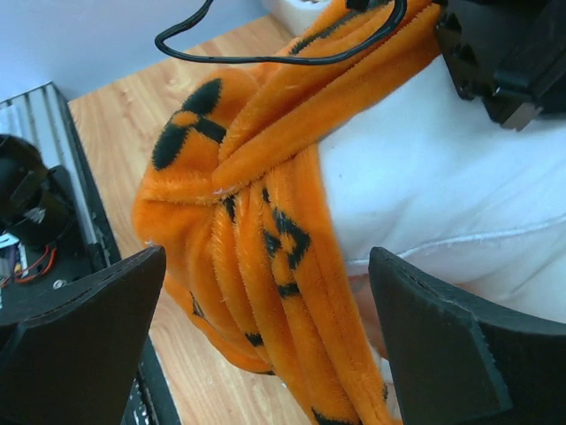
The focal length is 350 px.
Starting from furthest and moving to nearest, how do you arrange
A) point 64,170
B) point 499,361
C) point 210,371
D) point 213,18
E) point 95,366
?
point 213,18 → point 64,170 → point 210,371 → point 95,366 → point 499,361

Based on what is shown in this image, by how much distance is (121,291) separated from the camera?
0.360 ft

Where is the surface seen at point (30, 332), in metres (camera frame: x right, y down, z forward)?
(-0.052, 0.025, 0.070)

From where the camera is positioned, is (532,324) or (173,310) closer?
(532,324)

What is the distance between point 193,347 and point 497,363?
0.333m

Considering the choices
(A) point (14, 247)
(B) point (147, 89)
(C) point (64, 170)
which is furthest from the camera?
(B) point (147, 89)

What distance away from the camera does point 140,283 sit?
12.5 centimetres

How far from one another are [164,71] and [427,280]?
59.8cm

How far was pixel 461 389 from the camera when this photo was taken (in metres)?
0.075

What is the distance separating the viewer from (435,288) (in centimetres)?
9.6

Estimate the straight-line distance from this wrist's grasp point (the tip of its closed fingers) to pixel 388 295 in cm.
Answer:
5.3

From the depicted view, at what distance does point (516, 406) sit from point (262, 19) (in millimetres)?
693

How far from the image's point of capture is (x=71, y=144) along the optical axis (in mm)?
518

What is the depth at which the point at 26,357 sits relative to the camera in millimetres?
69

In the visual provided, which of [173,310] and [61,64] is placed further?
[61,64]

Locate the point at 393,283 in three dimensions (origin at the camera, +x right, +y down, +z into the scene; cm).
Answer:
(3.9, 2.5, 11.8)

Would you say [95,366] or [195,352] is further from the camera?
[195,352]

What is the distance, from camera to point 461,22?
10.6cm

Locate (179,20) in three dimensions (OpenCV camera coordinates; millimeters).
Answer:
(-184, -344, 619)

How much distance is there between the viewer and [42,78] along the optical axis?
589 millimetres

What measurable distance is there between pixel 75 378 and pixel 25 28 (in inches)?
25.45

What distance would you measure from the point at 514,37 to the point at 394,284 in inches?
3.09

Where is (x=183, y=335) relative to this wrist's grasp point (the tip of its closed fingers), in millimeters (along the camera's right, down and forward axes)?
(-94, 110, 207)

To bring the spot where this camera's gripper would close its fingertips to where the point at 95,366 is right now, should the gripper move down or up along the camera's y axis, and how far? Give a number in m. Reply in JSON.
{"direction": "down", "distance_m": 0.024}

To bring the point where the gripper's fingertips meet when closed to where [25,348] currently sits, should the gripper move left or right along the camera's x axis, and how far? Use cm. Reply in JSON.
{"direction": "left", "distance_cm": 4.5}

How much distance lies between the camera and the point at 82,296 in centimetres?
9.0

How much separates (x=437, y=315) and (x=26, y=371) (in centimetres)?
9.3
